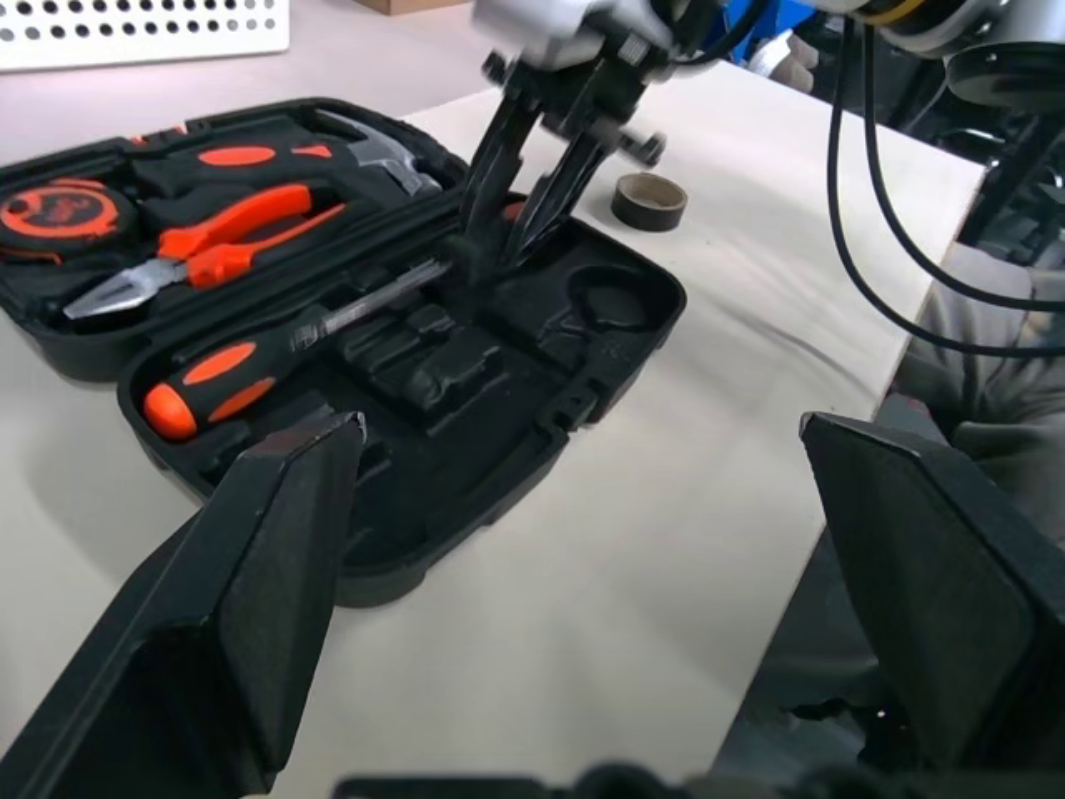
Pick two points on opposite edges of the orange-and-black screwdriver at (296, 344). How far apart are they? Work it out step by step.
Real span ~ 15.7 cm
Edge pixels: (150, 422), (469, 253)
Span in the image = sqrt((469 - 150)**2 + (422 - 253)**2) = 361 px
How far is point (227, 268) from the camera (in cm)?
28.1
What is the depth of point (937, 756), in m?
0.070
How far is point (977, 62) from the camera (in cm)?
29.2
